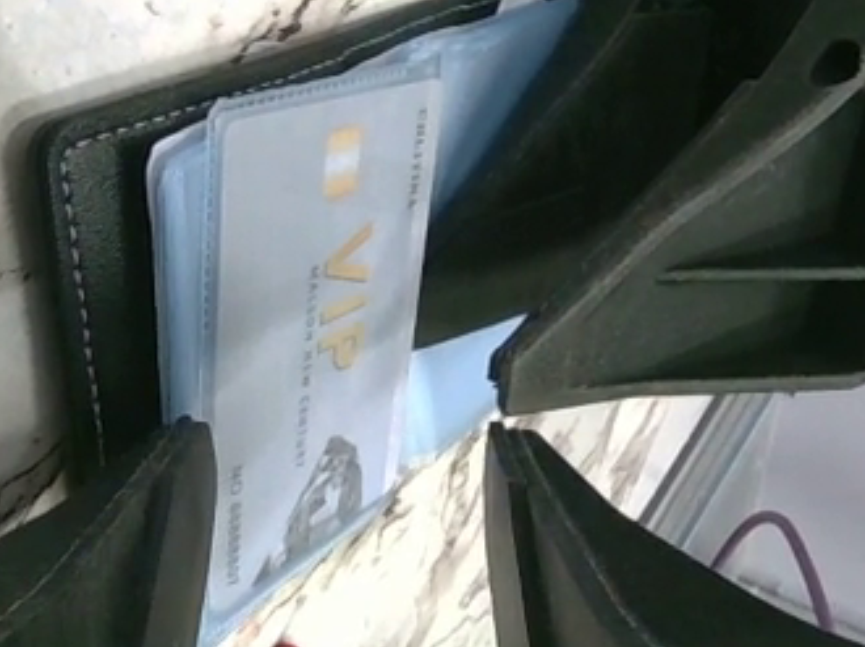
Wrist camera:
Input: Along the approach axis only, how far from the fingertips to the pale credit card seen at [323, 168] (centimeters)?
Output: 4.0
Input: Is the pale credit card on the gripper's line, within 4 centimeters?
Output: Yes
